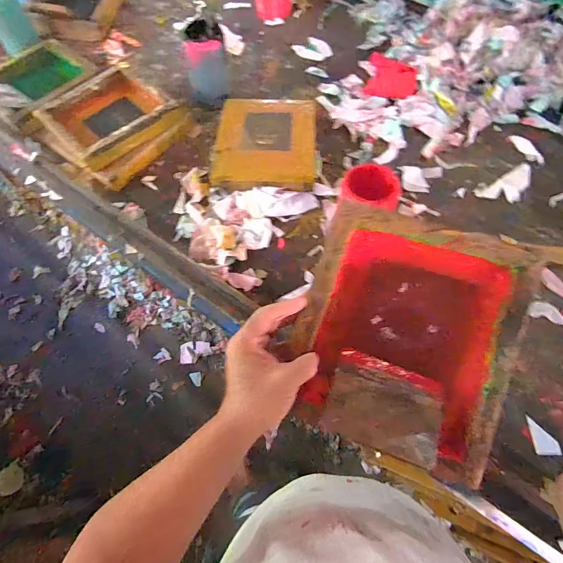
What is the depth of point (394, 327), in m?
0.373
